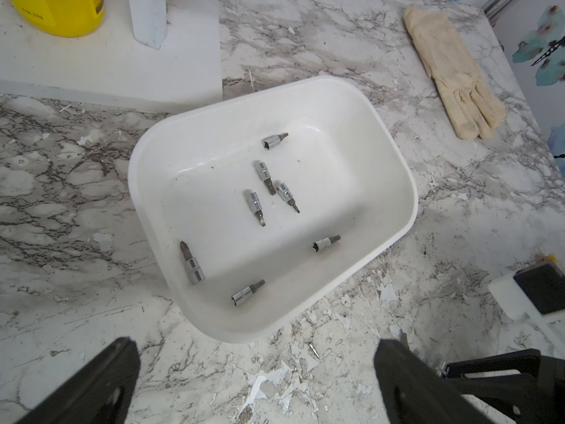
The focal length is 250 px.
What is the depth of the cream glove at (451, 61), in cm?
42.5
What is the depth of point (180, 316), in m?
0.21
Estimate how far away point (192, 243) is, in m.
0.23
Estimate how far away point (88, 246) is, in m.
0.21
